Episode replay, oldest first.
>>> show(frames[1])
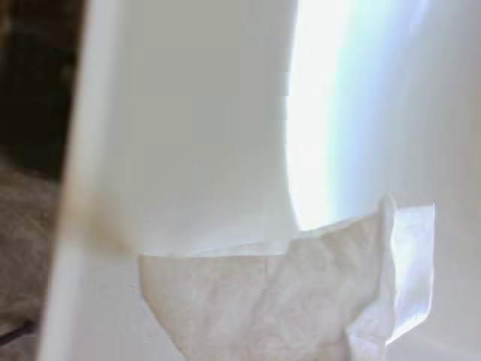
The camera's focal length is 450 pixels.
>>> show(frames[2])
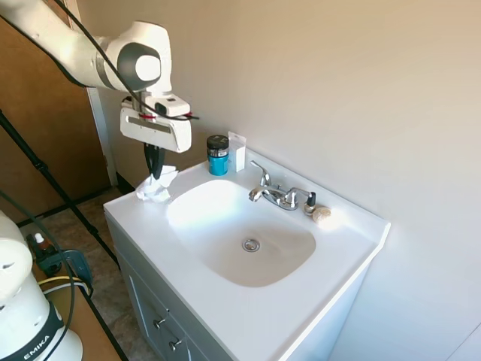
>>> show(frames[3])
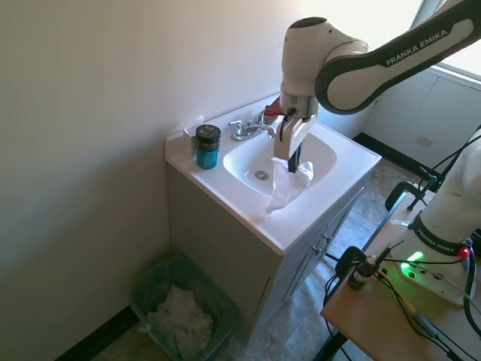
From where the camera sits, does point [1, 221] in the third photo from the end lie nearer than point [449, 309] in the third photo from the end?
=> no
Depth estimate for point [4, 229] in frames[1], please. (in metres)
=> 1.106
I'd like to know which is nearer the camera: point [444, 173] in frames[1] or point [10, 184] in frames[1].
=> point [444, 173] in frames[1]
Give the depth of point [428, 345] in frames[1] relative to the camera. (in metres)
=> 0.319
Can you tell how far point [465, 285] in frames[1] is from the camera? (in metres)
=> 0.328
